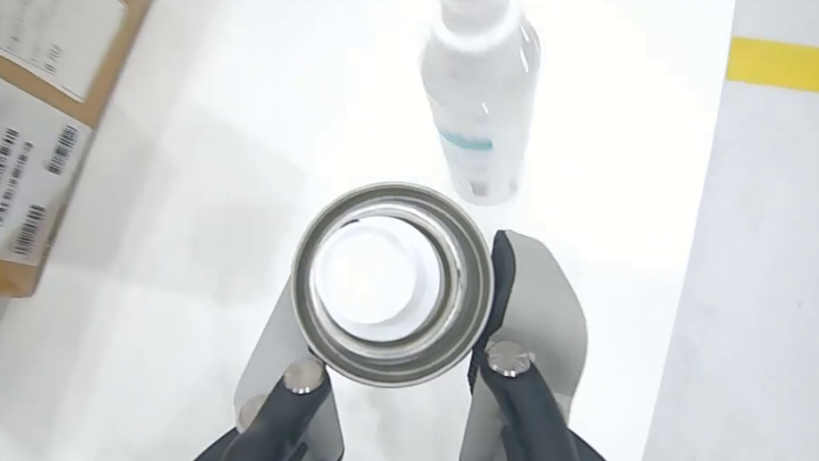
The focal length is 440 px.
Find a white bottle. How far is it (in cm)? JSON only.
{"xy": [482, 89], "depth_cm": 12.8}
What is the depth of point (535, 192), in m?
0.218
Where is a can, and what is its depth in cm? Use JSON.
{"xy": [392, 286], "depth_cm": 8.0}
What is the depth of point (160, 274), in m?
0.257
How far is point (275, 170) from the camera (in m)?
0.252
